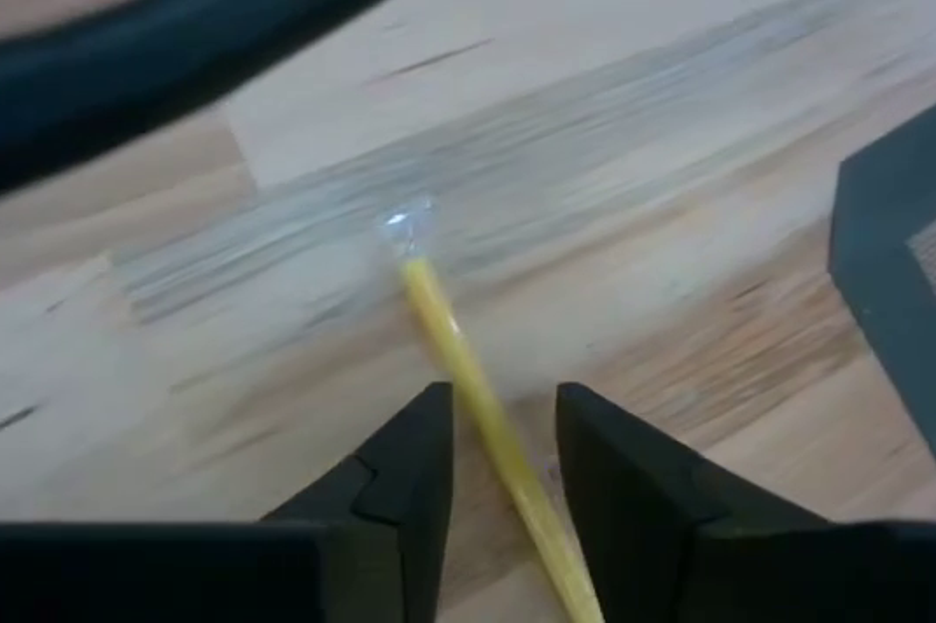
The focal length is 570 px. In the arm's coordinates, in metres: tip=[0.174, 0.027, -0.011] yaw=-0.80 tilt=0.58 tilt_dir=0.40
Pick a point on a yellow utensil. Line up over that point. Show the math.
Yellow utensil: at (457, 350)
Going straight down, the gripper lands at: (491, 413)
Offset right in the picture ≈ -0.007 m
Offset up in the picture ≈ 0.014 m
Picture right, in the arm's axes = (cos(yaw), sin(yaw)) = (cos(-0.80), sin(-0.80)) = (0.697, -0.717)
Picture up, in the arm's axes = (-sin(yaw), cos(yaw)) = (0.717, 0.697)
Move = offset right · picture right + offset up · picture up = -0.007 · (0.697, -0.717) + 0.014 · (0.717, 0.697) = (0.005, 0.015) m
Target = tip + move = (0.174, 0.027) + (0.005, 0.015) = (0.179, 0.042) m
Distance to move = √(0.005² + 0.015²) = 0.016 m
Lined up before the move (within 0.02 m)? 0.016 < 0.02, so yes
